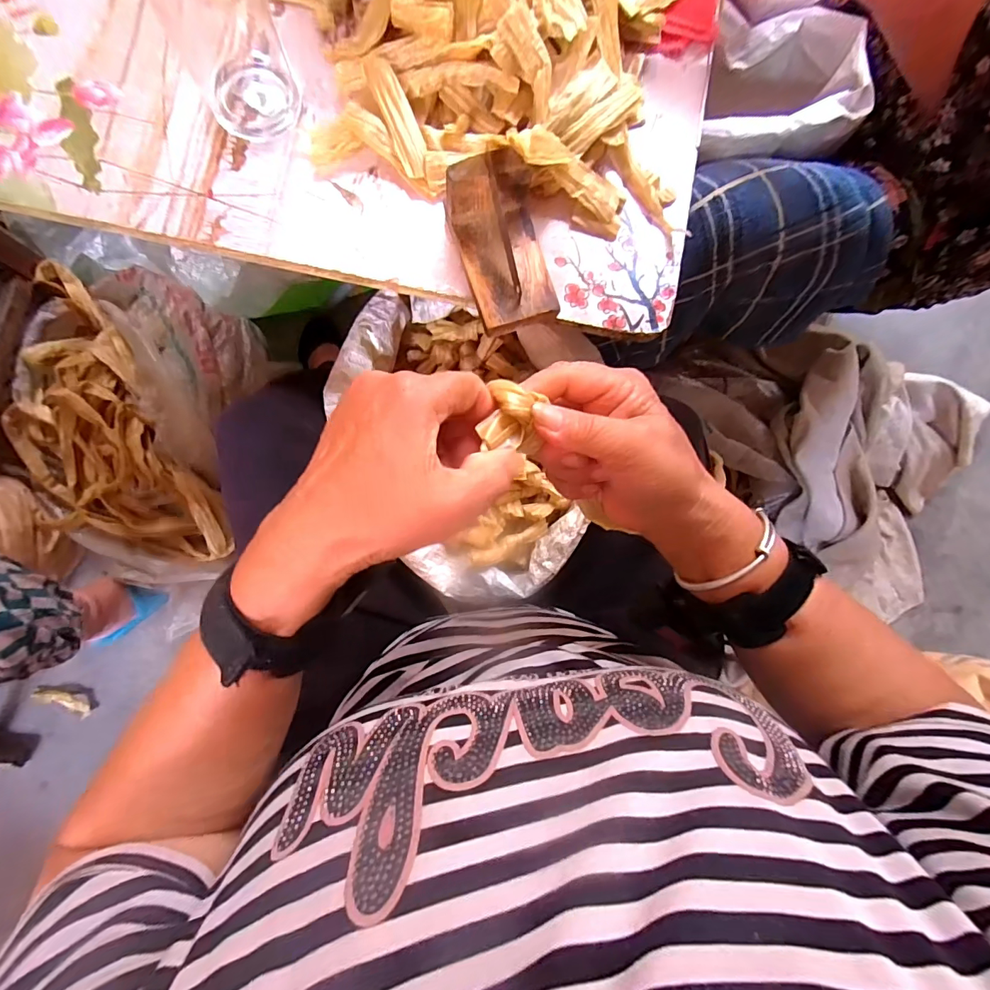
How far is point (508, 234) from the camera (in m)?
0.306
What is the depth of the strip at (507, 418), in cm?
23.4
